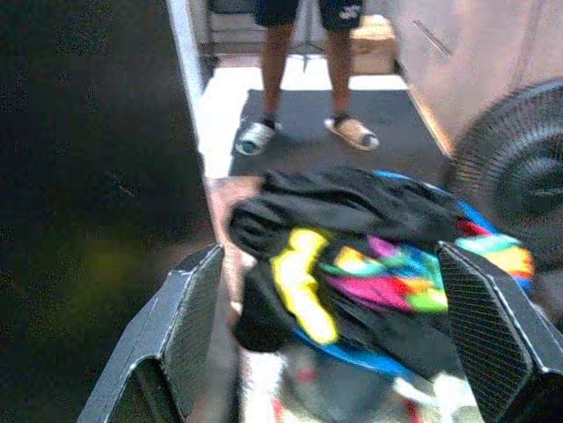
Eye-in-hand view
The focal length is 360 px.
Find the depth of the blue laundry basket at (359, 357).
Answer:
About 13.1 inches.
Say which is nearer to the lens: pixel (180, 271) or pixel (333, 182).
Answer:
Pixel (180, 271).
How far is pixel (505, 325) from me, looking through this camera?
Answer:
About 2.9 inches.
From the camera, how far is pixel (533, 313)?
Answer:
About 3.0 inches.
